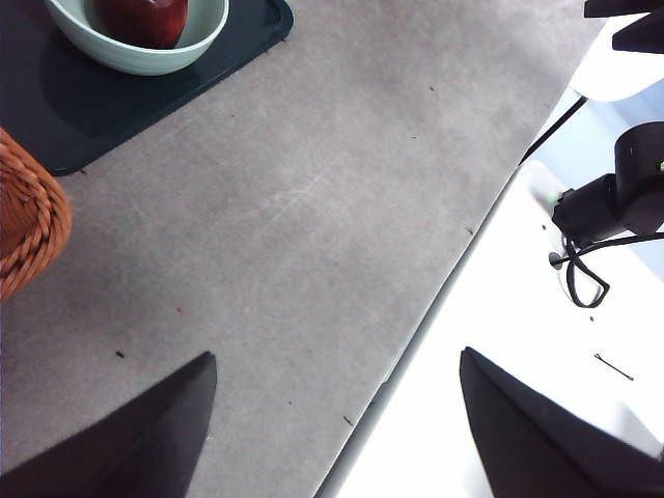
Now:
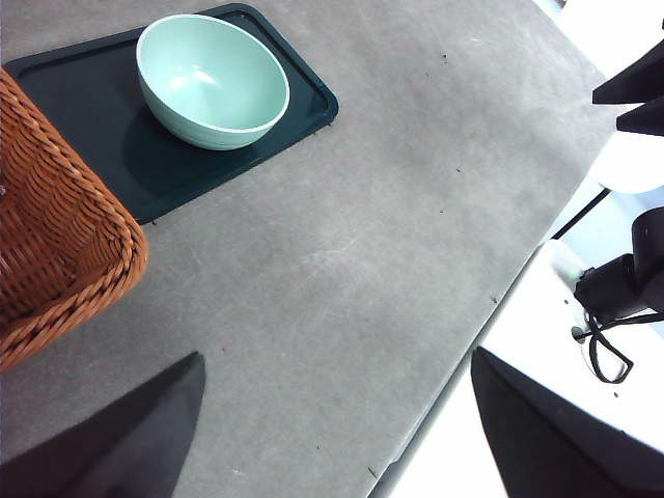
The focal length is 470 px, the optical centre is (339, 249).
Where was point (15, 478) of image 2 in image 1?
on the gripper
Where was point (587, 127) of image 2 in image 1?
[569, 31]
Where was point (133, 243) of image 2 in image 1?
[50, 204]
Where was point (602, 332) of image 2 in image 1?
[579, 257]
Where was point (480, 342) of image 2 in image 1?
[456, 278]
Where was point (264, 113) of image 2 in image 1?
[200, 27]
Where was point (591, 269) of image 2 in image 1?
[570, 191]
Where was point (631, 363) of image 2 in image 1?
[607, 286]
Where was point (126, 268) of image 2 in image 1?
[45, 234]
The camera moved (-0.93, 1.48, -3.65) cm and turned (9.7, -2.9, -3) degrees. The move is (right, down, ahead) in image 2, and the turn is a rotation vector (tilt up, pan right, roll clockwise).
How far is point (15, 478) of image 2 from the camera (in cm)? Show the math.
Same point in image 1: it moves with the camera, so can't triangulate
Estimated depth ≈ 7.0 cm
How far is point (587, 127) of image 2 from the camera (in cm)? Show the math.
Same point in image 1: (569, 31)
Lens distortion: small
Corrected for the turn = (569, 31) rotated by (-9.7, 2.9, 3) degrees = (593, 129)
Shift in x = 593 - 587 = 6 px, too small to triangulate
Estimated depth ≈ 74.1 cm
